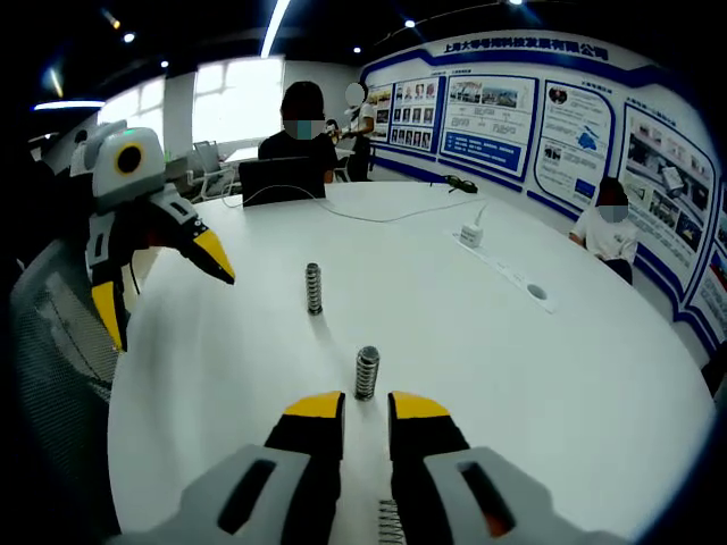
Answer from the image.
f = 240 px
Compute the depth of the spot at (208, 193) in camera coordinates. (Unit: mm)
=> Close to 1777 mm.
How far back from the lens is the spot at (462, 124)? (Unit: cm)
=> It's about 203.9 cm away.
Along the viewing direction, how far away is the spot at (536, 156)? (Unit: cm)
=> That's 145.5 cm.
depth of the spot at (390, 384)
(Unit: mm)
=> About 190 mm from the camera.
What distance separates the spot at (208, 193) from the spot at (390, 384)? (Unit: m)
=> About 2.370 m.
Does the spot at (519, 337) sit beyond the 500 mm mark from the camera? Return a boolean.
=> false
